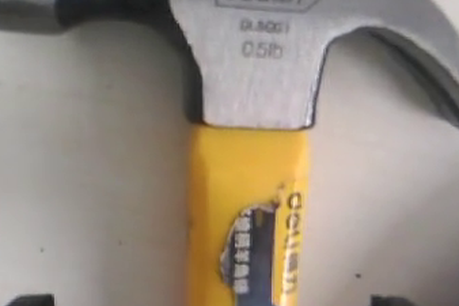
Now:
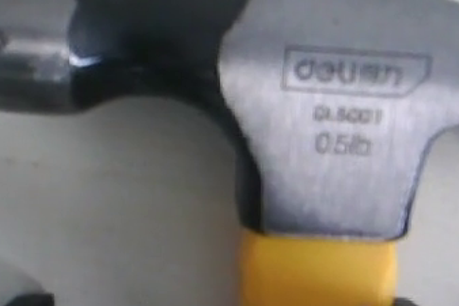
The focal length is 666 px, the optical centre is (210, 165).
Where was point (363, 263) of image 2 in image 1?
[281, 147]
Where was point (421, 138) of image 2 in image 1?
[319, 44]
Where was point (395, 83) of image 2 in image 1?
[298, 1]
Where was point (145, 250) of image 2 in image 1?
[110, 161]
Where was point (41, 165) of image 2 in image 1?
[24, 89]
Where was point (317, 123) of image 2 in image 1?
[242, 32]
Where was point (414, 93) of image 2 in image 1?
[312, 9]
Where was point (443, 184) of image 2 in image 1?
[344, 103]
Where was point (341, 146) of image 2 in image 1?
[261, 51]
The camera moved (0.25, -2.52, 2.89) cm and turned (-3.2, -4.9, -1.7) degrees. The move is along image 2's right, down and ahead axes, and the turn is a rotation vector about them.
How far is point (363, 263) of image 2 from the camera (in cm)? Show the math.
Same point in image 1: (281, 147)
Lens distortion: small
With the camera's turn undone = (281, 147) rotated by (3.2, 4.9, 1.7) degrees = (341, 112)
Shift in y = 112 - 263 = -151 px
Pixels from centre = 112 - 165 = -53 px
Depth = (focal length * move down - pixels from centre * move ahead) / shift = (666 * (-2.52) - (-53) * 2.89) / (-151) = (-1678.32 - (-153.17)) / (-151) = -1525.15 / (-151) = 10.1 cm
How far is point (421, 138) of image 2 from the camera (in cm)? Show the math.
Same point in image 1: (319, 44)
Lens distortion: small
With the camera's turn undone = (319, 44) rotated by (3.2, 4.9, 1.7) degrees = (384, 7)
Shift in y = 7 - 138 = -131 px
Pixels from centre = 7 - 165 = -158 px
Depth = (focal length * move down - pixels from centre * move ahead) / shift = (666 * (-2.52) - (-158) * 2.89) / (-131) = (-1678.32 - (-456.62)) / (-131) = -1221.7 / (-131) = 9.3 cm
